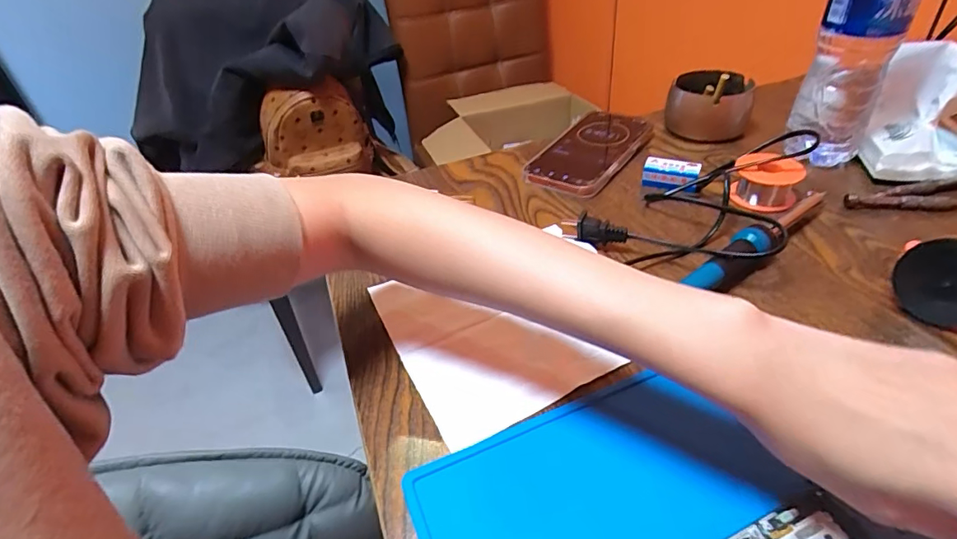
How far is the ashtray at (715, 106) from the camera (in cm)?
55.8
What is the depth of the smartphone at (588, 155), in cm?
53.0
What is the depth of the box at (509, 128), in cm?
114.5
